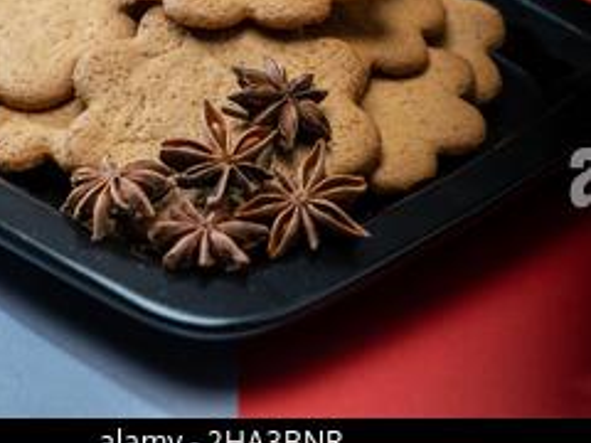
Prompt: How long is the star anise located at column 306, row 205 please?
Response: It measures roughly 1.1 inches.

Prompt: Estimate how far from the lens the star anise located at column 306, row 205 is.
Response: It's about 25.4 inches away.

